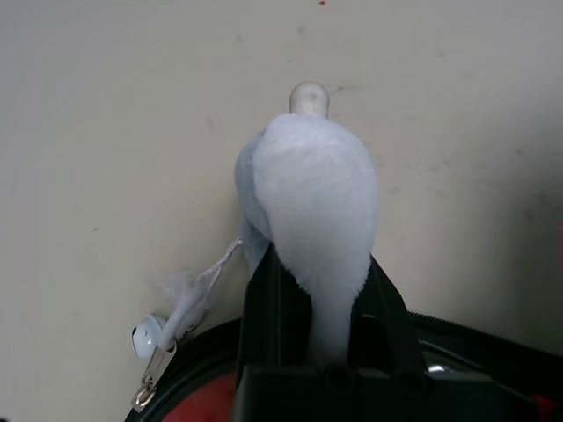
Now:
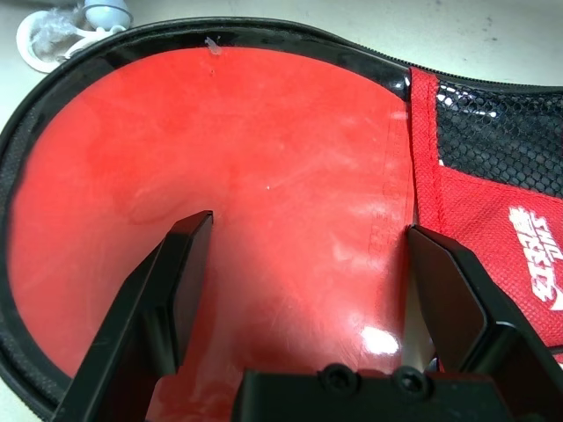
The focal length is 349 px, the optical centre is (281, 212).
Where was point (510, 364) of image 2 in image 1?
on the gripper
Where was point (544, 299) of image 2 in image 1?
out of view
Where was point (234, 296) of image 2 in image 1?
out of view
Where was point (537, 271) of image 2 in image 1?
out of view
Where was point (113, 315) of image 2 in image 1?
on the gripper
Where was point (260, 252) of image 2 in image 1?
out of view
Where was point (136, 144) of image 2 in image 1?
out of view
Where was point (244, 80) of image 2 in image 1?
hidden
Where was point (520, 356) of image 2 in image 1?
on the gripper
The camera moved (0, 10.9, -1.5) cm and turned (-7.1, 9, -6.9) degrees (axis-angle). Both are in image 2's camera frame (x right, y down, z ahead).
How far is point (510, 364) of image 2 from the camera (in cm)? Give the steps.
Same point in image 1: it moves with the camera, so can't triangulate
Depth ≈ 7.8 cm
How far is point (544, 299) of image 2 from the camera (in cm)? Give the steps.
Same point in image 1: out of view, so can't triangulate
Depth ≈ 14.2 cm
